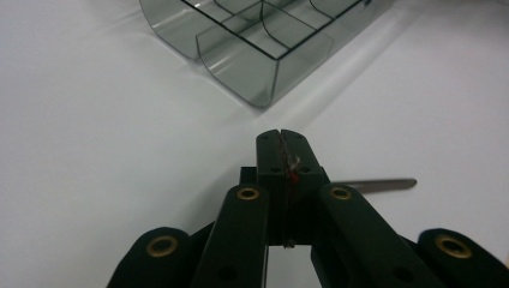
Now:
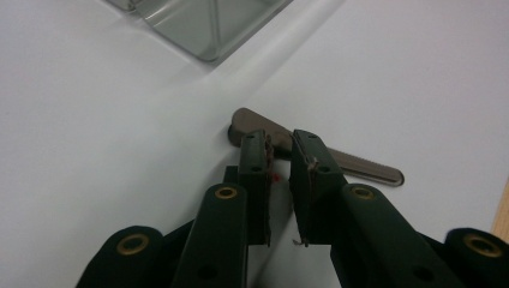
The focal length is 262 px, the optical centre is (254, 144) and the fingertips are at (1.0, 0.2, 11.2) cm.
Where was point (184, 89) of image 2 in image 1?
[236, 129]
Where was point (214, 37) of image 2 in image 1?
[268, 91]
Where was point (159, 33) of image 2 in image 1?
[218, 80]
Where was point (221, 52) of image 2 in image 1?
[271, 101]
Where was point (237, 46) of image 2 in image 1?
[282, 96]
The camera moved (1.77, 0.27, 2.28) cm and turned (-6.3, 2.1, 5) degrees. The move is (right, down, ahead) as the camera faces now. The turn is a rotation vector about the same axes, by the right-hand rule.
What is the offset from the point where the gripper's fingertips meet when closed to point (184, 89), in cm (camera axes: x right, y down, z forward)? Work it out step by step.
Same point in image 1: (236, 129)
Lens distortion: small
Without the rotation = (236, 129) rotated by (6.3, -2.1, -5) degrees = (224, 102)
Parallax in x = 224 - 184 = 40 px
Pixels from centre = 224 - 254 = -30 px
Depth = (focal length * move right - pixels from centre * move ahead) / parallax = (262 * 1.77 - (-30) * 2.28) / 40 = (463.74 - (-68.4)) / 40 = 532.14 / 40 = 13.3 cm
Right of the camera = (x - centre x) * depth / focal length = (184 - 254) * 13.3 / 262 = -3.6 cm
Down from the camera = (y - centre y) * depth / focal length = (89 - 144) * 13.3 / 262 = -2.8 cm
Offset = (right, down, depth) - fingertips = (-3.6, -2.8, 13.3) - (1.0, 0.2, 11.2) = (-4.6, -3.0, 2.1) cm
Between the fingers? no
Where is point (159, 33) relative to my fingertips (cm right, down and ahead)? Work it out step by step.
Same point in image 1: (218, 80)
Lens distortion: small
Without the rotation = (218, 80) rotated by (6.3, -2.1, -5) degrees = (200, 52)
Parallax in x = 200 - 159 = 41 px
Pixels from centre = 200 - 254 = -54 px
Depth = (focal length * move right - pixels from centre * move ahead) / parallax = (262 * 1.77 - (-54) * 2.28) / 41 = (463.74 - (-123.12)) / 41 = 586.86 / 41 = 14.3 cm
Right of the camera ≈ -5.3 cm
Down from the camera ≈ -6.2 cm
Offset = (right, down, depth) - fingertips = (-5.3, -6.2, 14.3) - (1.0, 0.2, 11.2) = (-6.3, -6.4, 3.1) cm
Between the fingers? no
